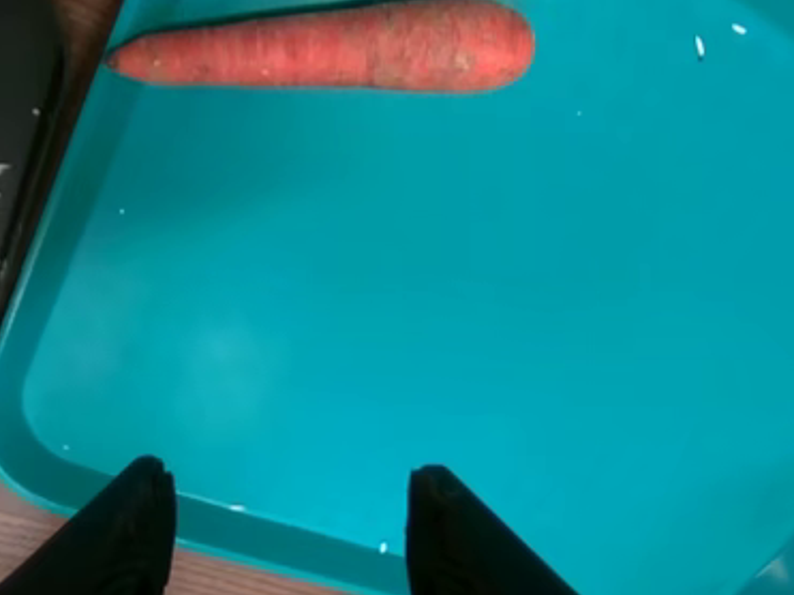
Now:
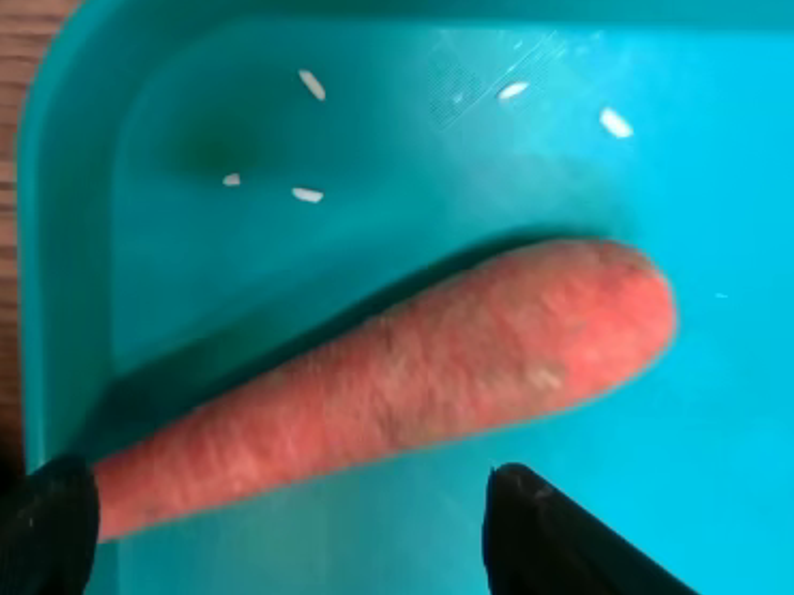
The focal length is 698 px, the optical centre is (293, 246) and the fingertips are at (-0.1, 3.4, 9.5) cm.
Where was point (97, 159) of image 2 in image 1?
out of view
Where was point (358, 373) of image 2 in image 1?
[366, 26]
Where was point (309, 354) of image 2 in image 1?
[335, 9]
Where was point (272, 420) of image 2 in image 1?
[305, 36]
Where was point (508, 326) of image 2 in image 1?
[457, 28]
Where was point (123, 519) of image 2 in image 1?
[184, 67]
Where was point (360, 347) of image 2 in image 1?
[370, 14]
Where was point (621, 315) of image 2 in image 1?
[510, 46]
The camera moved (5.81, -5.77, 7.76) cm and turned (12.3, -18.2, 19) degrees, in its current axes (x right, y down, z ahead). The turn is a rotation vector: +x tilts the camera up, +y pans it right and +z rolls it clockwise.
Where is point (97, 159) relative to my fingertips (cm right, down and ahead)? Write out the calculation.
In image 1: out of view, so can't triangulate
Depth by eye ~ 13.7 cm
Right of the camera = (x - centre x) * depth / focal length = (97 - 293) * 13.7 / 698 = -3.8 cm
Down from the camera = (y - centre y) * depth / focal length = (159 - 246) * 13.7 / 698 = -1.7 cm
Offset = (right, down, depth) - fingertips = (-3.8, -1.7, 13.7) - (-0.1, 3.4, 9.5) = (-3.7, -5.1, 4.2) cm
Is that point where the fingertips would close? no
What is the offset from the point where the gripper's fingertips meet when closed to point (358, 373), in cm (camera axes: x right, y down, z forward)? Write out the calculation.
In image 1: (366, 26)
Lens distortion: small
Without the rotation = (366, 26) rotated by (-12.3, 18.2, -19) degrees = (537, 122)
Disparity in y = 122 - 373 = -251 px
Pixels from centre = 122 - 246 = -124 px
Depth = (focal length * move down - pixels from centre * move ahead) / disparity = (698 * (-5.77) - (-124) * 7.76) / (-251) = (-4027.46 - (-962.24)) / (-251) = -3065.22 / (-251) = 12.2 cm
Right of the camera = (x - centre x) * depth / focal length = (358 - 293) * 12.2 / 698 = 1.1 cm
Down from the camera = (y - centre y) * depth / focal length = (373 - 246) * 12.2 / 698 = 2.2 cm
Offset = (right, down, depth) - fingertips = (1.1, 2.2, 12.2) - (-0.1, 3.4, 9.5) = (1.2, -1.2, 2.7) cm
Is that point where the fingertips would close? no
